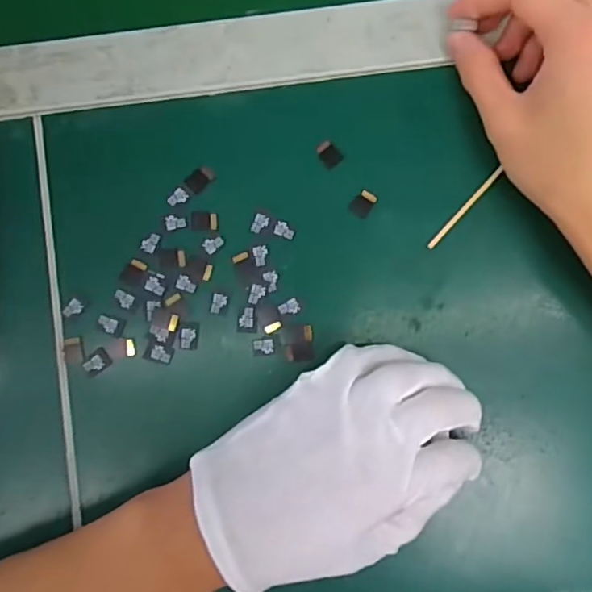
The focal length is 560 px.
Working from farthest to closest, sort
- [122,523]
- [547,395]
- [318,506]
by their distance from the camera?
[547,395] → [122,523] → [318,506]

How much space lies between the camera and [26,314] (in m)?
0.35

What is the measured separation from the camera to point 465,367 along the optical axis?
308 mm

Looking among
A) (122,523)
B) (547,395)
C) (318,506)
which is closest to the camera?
(318,506)

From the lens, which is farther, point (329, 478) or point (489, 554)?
point (489, 554)

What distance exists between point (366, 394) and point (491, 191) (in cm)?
13.4

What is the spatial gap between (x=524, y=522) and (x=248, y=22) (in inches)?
12.46

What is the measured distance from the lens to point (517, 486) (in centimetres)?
31.1

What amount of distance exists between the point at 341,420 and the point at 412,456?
0.04 metres

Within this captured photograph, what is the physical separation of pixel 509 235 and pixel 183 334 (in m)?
0.19

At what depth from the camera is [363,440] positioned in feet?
0.82

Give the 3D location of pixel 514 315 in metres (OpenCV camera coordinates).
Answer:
(0.119, 0.011, 0.307)

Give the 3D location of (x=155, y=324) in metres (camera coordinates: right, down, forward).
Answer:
(-0.079, 0.016, 0.316)

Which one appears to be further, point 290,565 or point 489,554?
point 489,554

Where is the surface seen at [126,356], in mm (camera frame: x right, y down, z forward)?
(-96, 34, 319)

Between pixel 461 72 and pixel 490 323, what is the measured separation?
13.6cm

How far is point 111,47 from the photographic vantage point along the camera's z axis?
0.32 meters

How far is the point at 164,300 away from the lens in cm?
31.5

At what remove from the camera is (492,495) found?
31.0cm

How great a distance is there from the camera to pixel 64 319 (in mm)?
319

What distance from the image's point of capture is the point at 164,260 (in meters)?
0.32

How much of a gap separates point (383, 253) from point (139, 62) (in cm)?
17.4

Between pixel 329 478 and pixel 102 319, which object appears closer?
pixel 329 478
